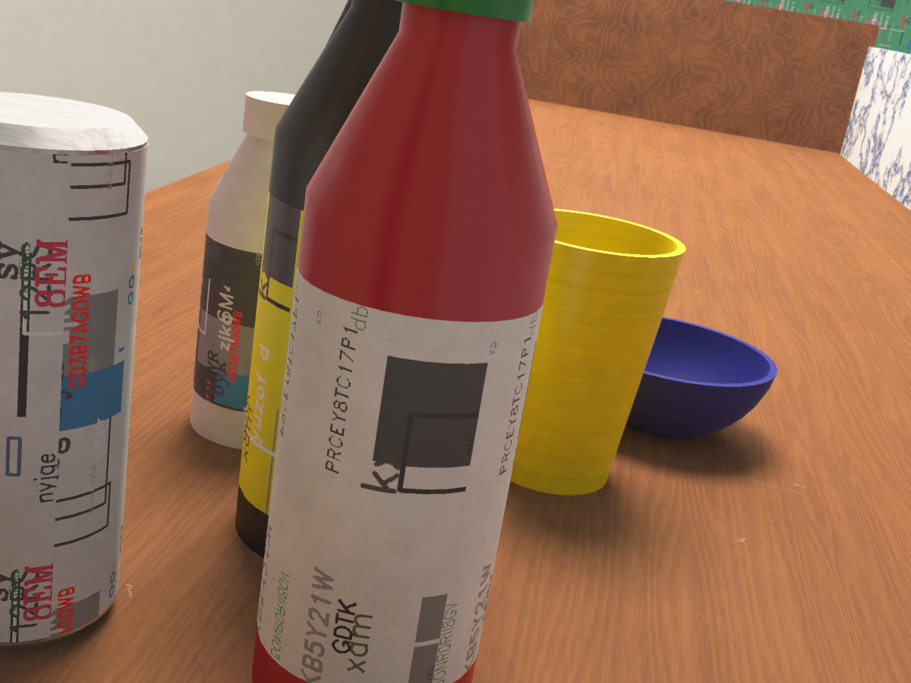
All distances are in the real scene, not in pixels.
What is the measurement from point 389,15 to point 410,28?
2.89 inches

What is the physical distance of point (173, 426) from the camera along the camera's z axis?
1.392 ft

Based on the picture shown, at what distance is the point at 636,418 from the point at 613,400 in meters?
0.071

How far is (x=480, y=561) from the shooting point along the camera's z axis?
26.5 cm

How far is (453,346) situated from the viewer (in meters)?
0.236

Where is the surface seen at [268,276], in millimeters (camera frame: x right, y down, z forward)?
(-55, -19, 325)

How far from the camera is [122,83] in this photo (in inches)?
141.01

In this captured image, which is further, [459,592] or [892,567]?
[892,567]

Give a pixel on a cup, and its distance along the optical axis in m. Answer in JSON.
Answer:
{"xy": [591, 348], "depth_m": 0.394}

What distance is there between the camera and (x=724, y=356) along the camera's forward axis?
1.733 ft

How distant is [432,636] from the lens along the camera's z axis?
262mm

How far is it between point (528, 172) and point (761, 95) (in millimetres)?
1625

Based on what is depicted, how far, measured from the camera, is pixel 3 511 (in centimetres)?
26.6

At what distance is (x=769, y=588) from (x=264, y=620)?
18.4 cm

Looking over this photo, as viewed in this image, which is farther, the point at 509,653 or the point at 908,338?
the point at 908,338

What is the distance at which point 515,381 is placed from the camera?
0.251 meters

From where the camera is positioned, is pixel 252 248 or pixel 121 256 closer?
pixel 121 256

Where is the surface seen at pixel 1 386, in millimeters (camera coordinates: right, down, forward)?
(-105, 10, 255)
